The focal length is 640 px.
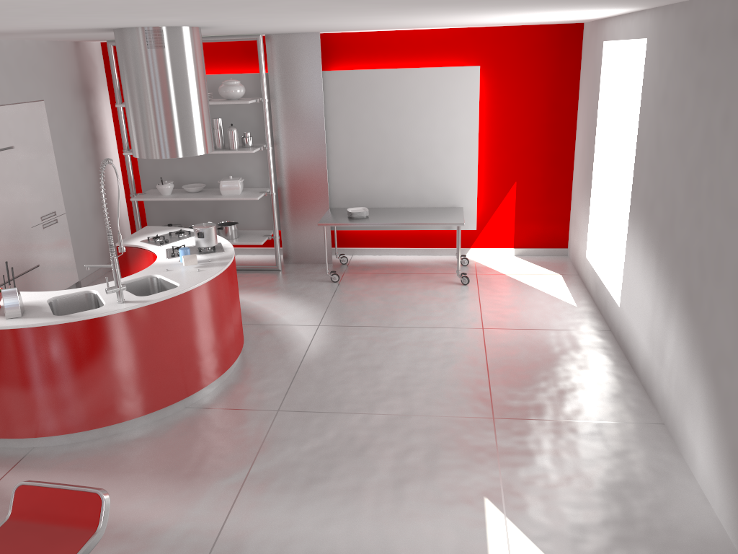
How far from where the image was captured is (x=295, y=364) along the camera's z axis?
519cm

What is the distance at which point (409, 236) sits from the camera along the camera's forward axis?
7.83m

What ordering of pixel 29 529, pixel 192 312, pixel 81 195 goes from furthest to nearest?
pixel 81 195, pixel 192 312, pixel 29 529

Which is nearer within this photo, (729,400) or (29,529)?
(29,529)

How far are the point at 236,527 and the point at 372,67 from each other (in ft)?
17.6

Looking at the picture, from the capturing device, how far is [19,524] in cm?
239

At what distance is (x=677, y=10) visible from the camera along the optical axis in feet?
13.2

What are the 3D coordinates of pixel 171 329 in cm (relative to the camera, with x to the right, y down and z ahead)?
(-134, 35, 434)

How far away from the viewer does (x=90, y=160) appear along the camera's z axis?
288 inches

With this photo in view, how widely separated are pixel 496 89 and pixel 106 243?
193 inches

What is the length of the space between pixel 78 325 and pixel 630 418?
143 inches

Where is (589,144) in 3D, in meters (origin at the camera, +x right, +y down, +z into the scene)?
(2.25, -1.35, 6.53)

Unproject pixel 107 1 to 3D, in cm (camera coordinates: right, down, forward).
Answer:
(-107, -113, 262)

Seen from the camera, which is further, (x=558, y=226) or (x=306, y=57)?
(x=558, y=226)

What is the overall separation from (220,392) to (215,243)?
1.23m

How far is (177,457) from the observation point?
13.2ft

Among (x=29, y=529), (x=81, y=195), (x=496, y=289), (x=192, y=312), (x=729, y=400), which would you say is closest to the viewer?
(x=29, y=529)

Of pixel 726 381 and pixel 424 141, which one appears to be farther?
pixel 424 141

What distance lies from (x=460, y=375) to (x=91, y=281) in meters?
4.61

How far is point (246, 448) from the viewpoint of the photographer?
13.5ft

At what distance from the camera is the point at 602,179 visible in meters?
6.36

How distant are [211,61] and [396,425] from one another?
16.7ft

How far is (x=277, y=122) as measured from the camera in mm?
7192
